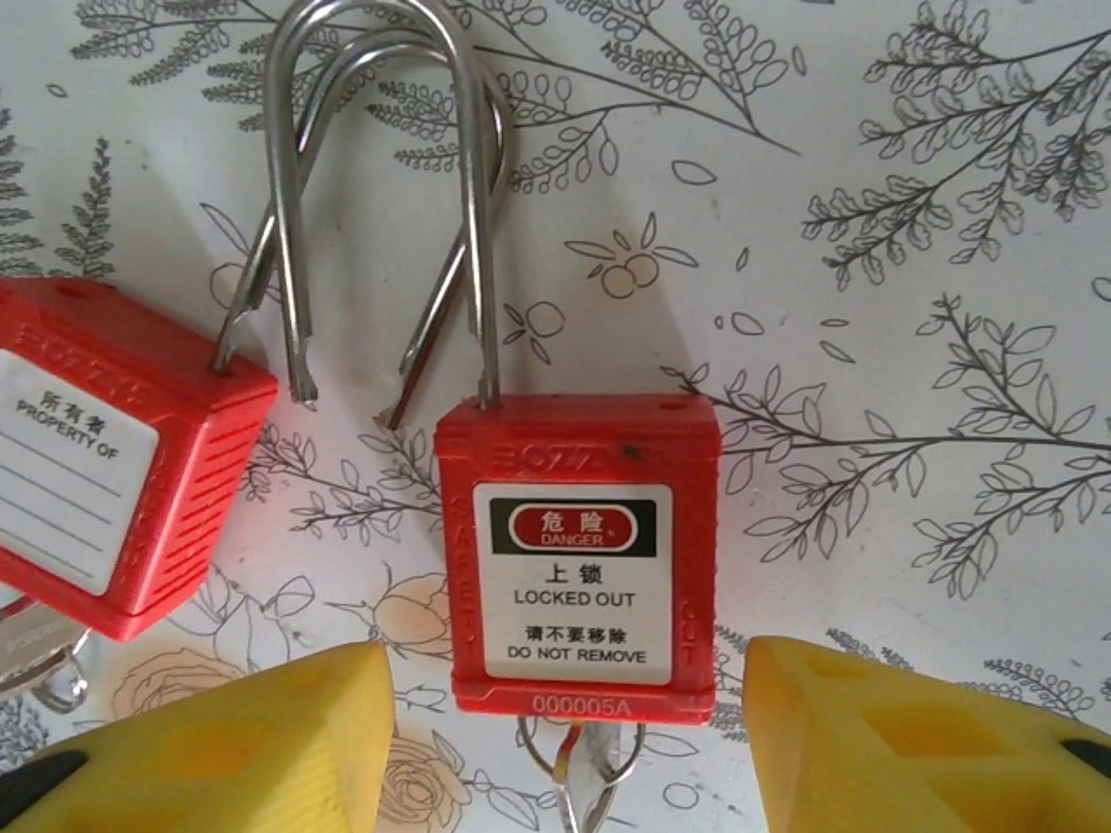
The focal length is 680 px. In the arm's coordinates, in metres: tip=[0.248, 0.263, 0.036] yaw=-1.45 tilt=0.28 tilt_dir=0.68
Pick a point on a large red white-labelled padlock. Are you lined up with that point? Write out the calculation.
Large red white-labelled padlock: pixel (125, 441)
Going straight down, the gripper lands at: (573, 657)
Error right in the picture ≈ -0.065 m
Error up in the picture ≈ 0.031 m
Picture right, in the arm's axes = (cos(yaw), sin(yaw)) = (cos(-1.45), sin(-1.45)) = (0.121, -0.993)
Picture up, in the arm's axes = (-sin(yaw), cos(yaw)) = (0.993, 0.121)
Move = error right × picture right + error up × picture up = -0.065 × (0.121, -0.993) + 0.031 × (0.993, 0.121) = (0.023, 0.068) m
Target = tip + move = (0.248, 0.263) + (0.023, 0.068) = (0.271, 0.331) m
Length of the move = √(0.023² + 0.068²) = 0.072 m
Lined up (within 0.02 m)? 0.072 ≥ 0.02, so no
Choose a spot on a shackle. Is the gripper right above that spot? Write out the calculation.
Shackle: pixel (384, 44)
Going straight down, the gripper lands at: (573, 657)
Error right in the picture ≈ -0.029 m
Error up in the picture ≈ 0.087 m
Picture right, in the arm's axes = (cos(yaw), sin(yaw)) = (cos(-1.45), sin(-1.45)) = (0.121, -0.993)
Picture up, in the arm's axes = (-sin(yaw), cos(yaw)) = (0.993, 0.121)
Move = error right × picture right + error up × picture up = -0.029 × (0.121, -0.993) + 0.087 × (0.993, 0.121) = (0.083, 0.039) m
Target = tip + move = (0.248, 0.263) + (0.083, 0.039) = (0.331, 0.302) m
Length of the move = √(0.083² + 0.039²) = 0.092 m
Lined up (within 0.02 m)? 0.092 ≥ 0.02, so no
